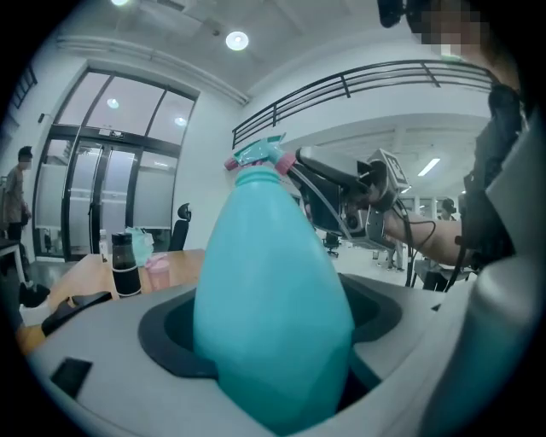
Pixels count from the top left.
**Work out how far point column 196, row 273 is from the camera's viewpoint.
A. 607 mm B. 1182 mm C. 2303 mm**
A

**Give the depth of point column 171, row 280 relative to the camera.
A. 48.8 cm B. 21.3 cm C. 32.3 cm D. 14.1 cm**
A

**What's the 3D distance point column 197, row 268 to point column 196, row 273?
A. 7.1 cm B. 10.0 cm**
A

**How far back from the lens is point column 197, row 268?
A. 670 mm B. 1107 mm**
A

